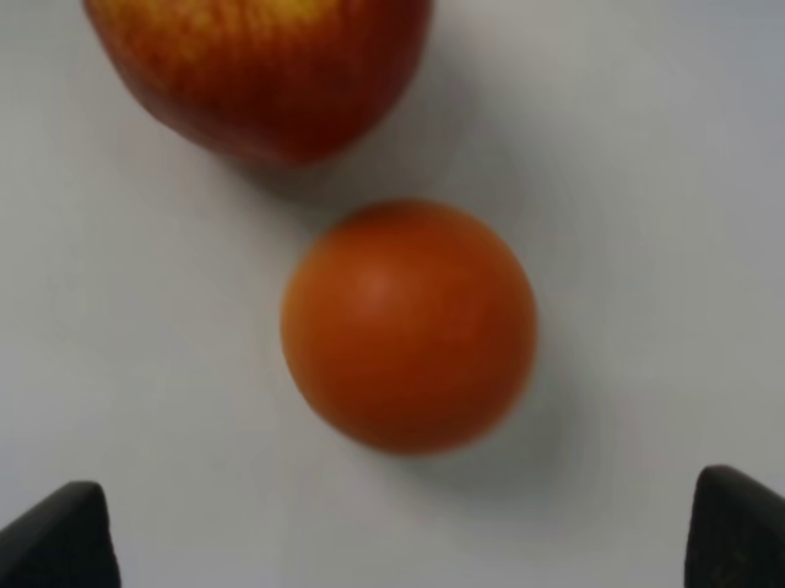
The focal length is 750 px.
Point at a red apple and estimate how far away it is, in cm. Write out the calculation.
Position in the image: (263, 80)
Edges: (124, 82), (409, 82)
Apparent size = 409 - 124 = 285 px
Real size ≈ 6.4 cm
Depth = focal length × real size / apparent size = 750 × 6.4 / 285 = 16.8 cm
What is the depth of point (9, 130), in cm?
21.1
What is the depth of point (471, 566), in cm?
23.8
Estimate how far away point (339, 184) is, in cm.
22.7
